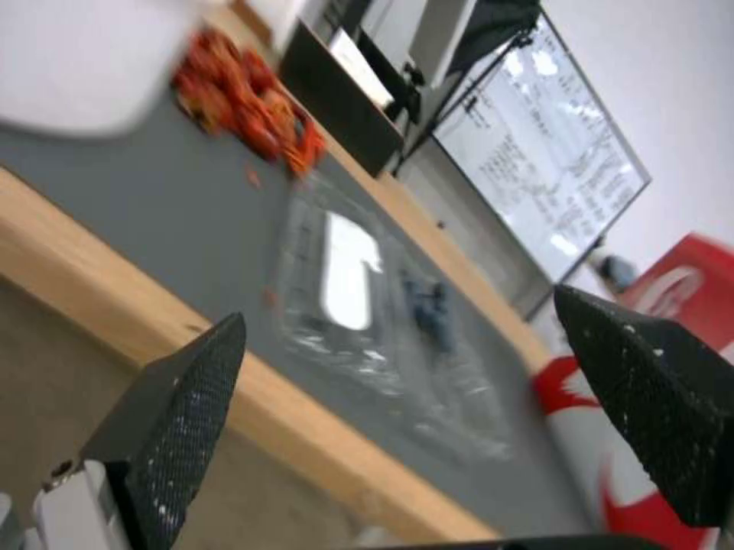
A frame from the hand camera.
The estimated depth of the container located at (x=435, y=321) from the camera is 0.395 m.
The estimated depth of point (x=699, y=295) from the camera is 0.461 m.
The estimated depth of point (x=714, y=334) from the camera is 0.432 m.
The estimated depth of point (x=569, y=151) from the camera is 2.720 m.
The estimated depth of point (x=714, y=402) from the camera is 0.067 m.
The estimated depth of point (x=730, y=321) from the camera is 0.423 m.
